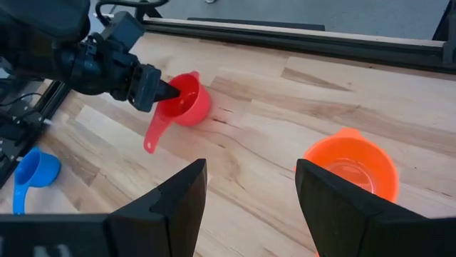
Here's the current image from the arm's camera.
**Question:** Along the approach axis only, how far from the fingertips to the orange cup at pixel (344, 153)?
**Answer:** The forward offset of the orange cup at pixel (344, 153) from the gripper's fingertips along the gripper's axis is 11.5 centimetres.

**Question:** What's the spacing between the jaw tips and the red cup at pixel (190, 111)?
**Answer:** The distance separating the red cup at pixel (190, 111) from the fingertips is 25.2 centimetres.

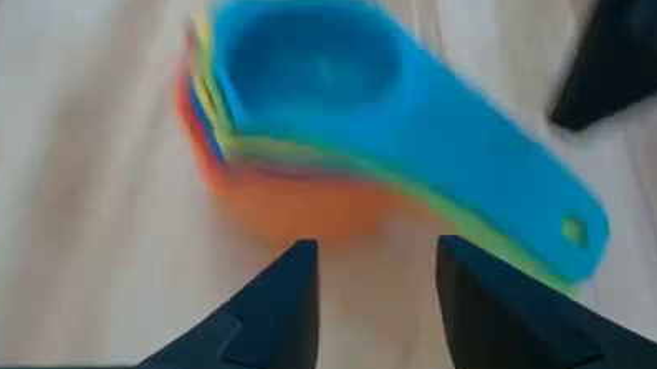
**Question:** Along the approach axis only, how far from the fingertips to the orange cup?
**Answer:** The forward offset of the orange cup from the gripper's fingertips along the gripper's axis is 6.8 centimetres.

